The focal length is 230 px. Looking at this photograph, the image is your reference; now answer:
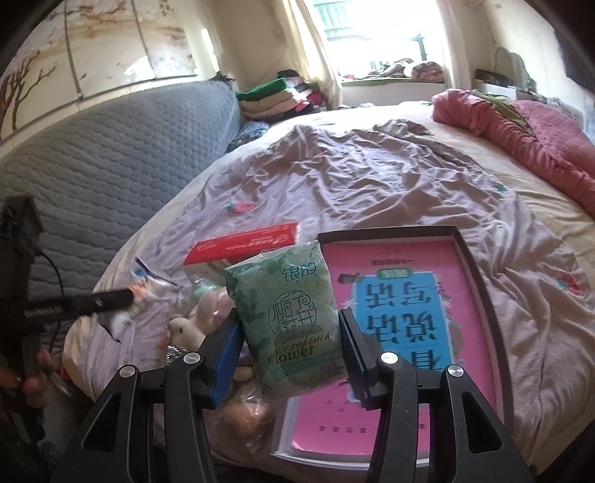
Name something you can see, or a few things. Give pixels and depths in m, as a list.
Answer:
- red carton (242, 242): 0.313 m
- soft green tissue pack (286, 316): 0.103 m
- pink book (402, 316): 0.242 m

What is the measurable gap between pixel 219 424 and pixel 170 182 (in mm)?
961

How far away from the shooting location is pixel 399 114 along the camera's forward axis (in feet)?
3.497

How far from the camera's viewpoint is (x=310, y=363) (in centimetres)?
10.0

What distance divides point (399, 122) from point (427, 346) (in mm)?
823

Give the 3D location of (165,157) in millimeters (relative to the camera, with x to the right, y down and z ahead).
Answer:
(-574, -434, 850)

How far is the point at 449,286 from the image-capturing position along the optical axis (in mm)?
248

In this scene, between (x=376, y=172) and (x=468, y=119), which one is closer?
(x=376, y=172)

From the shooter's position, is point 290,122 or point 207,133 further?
point 290,122

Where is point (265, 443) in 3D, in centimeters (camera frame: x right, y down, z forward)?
(-2.7, 18.4, 16.7)

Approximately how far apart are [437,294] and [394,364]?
229mm

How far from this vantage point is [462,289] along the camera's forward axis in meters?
0.237

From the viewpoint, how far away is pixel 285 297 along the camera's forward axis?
0.345ft

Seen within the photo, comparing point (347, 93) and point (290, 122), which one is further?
point (347, 93)

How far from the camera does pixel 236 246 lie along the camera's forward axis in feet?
1.017

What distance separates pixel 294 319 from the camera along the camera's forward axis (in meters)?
0.103

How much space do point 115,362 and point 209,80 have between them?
2.051 metres

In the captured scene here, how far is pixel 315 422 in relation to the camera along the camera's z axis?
17.9cm
